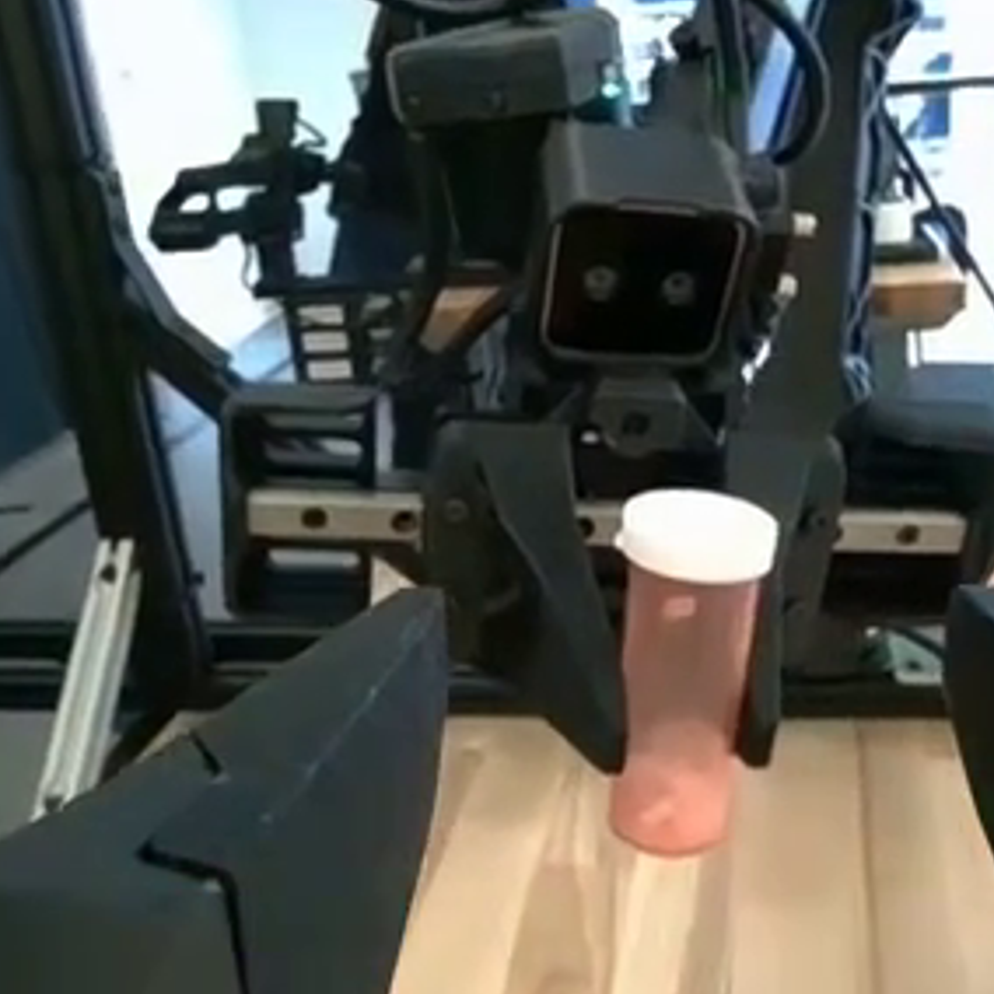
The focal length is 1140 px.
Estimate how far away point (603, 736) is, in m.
0.20
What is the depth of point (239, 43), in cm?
381.1
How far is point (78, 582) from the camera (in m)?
2.86
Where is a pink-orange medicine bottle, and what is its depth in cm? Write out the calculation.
Position in the image: (698, 537)
Endpoints: (645, 849), (705, 490)
Span in the image = √((705 - 645)² + (849 - 490)²) = 364 px
Actual span ≈ 6.4 cm
Distance from the camera = focal length × actual span / span in the image = 1140 × 6.4 / 364 = 20.0 cm
